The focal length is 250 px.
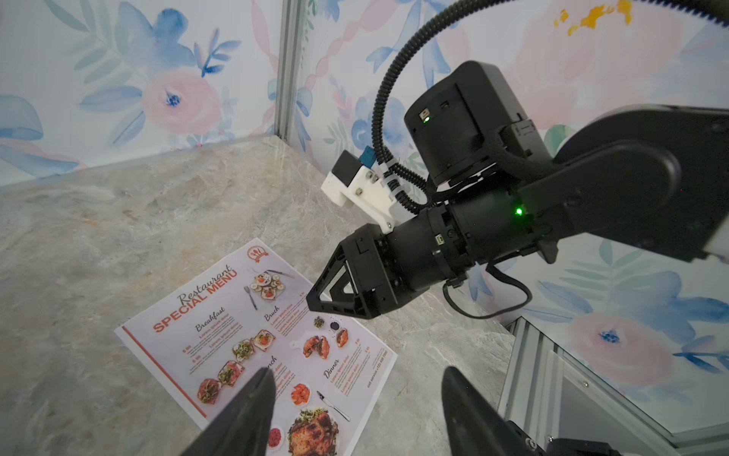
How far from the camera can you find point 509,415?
1.259ft

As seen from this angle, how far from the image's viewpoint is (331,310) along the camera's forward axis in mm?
249

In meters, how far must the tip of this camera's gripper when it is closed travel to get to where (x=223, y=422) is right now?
0.05

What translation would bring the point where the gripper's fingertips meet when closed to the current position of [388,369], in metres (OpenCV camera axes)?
(0.043, 0.137, 0.279)

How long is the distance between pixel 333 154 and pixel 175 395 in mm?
558

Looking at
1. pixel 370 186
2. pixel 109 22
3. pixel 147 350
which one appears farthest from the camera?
pixel 109 22

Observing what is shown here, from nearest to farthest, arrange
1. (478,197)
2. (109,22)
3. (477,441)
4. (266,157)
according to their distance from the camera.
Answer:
(477,441) → (478,197) → (109,22) → (266,157)

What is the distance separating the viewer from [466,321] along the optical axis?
1.572 feet

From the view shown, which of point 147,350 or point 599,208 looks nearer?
point 599,208

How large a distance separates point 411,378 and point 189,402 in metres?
0.28

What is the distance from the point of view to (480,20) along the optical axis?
1.268ft

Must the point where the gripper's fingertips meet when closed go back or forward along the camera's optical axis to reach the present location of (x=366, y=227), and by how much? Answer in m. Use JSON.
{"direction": "forward", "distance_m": 0.123}

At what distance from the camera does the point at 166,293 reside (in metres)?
0.35

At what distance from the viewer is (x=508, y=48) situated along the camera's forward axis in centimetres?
37.8

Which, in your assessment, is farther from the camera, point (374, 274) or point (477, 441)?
point (374, 274)

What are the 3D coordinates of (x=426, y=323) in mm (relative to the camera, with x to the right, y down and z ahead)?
(118, 149, 447)

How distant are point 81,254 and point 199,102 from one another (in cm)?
33.8

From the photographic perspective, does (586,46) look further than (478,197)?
Yes

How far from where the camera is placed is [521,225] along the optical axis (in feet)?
0.56

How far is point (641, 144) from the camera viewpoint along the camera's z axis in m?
0.12

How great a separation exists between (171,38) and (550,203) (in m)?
0.60

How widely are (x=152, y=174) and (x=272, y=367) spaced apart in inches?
16.16

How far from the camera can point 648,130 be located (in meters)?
0.12

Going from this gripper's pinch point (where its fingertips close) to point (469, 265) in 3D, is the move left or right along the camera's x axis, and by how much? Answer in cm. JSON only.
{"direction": "right", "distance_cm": 8.6}

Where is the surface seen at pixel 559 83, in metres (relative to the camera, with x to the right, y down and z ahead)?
(0.282, -0.197, 0.357)

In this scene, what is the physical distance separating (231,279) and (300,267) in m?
0.11

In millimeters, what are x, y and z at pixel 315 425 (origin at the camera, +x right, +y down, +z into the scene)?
(-52, 214, 302)
